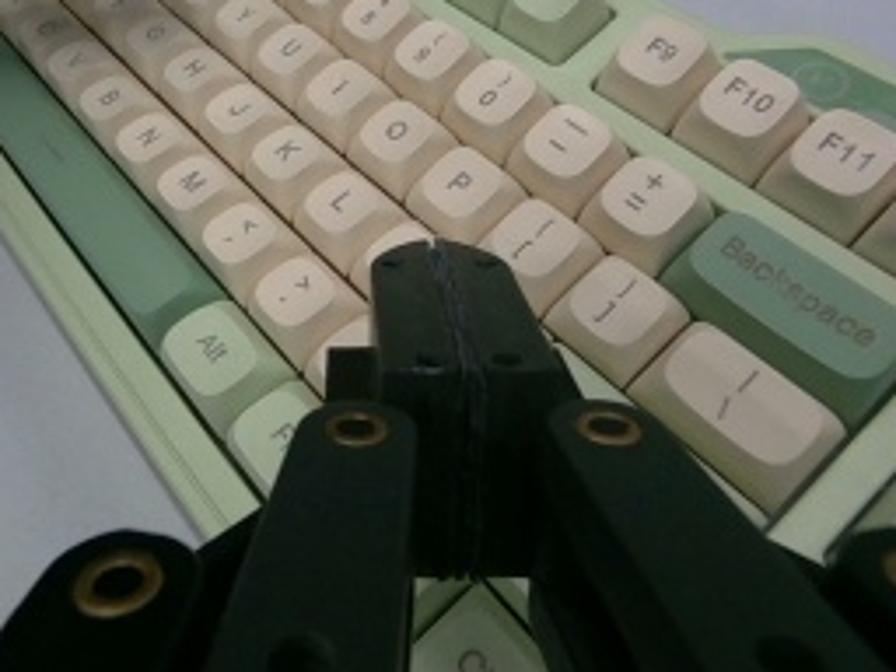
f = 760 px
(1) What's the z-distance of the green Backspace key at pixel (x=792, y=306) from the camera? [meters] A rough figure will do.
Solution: 0.12 m
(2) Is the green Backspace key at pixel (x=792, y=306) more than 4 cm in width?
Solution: No
